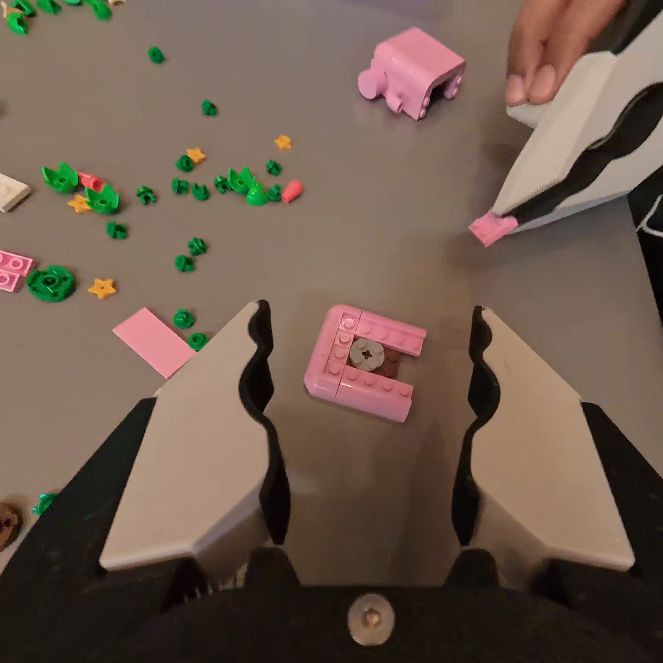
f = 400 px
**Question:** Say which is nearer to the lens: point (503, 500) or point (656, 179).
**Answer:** Point (503, 500)

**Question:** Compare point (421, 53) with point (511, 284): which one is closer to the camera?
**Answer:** Point (511, 284)

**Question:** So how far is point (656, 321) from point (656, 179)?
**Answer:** 8.9 centimetres

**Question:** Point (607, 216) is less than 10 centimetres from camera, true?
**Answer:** No

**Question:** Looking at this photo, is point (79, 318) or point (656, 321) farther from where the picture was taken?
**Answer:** Point (656, 321)

